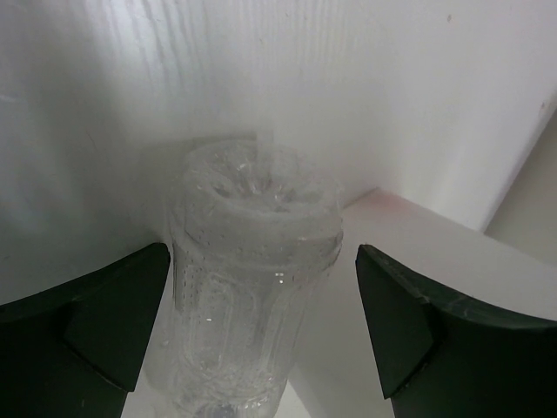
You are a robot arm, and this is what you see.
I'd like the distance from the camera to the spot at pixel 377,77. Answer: 7.0 inches from the camera.
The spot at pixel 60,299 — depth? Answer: It's about 3.3 inches away.
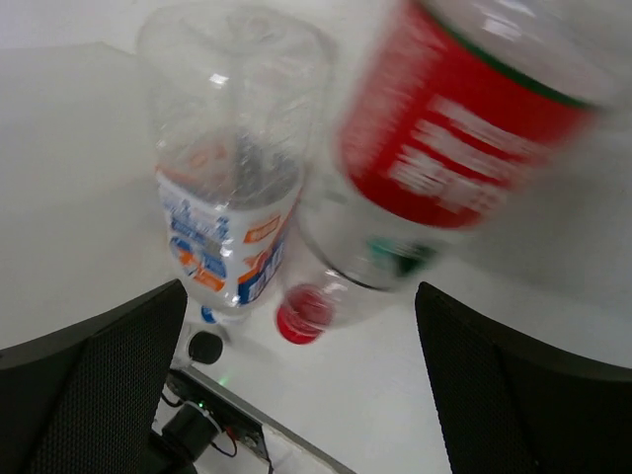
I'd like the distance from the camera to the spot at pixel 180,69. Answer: 8.8 inches from the camera.
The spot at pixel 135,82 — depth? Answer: It's about 10.0 inches away.
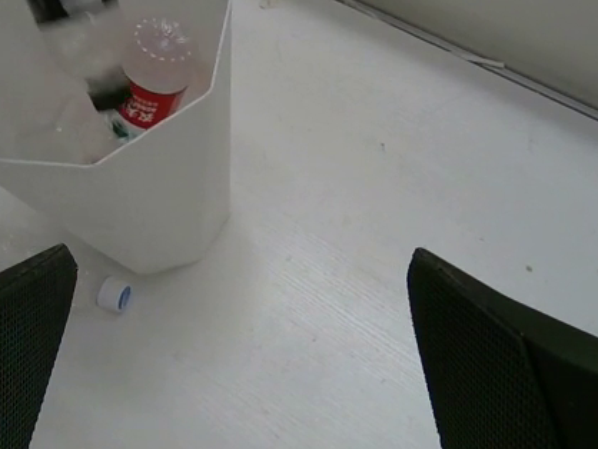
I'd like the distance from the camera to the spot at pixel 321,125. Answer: 26.5 inches from the camera.
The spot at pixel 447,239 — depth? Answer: It's about 24.3 inches away.
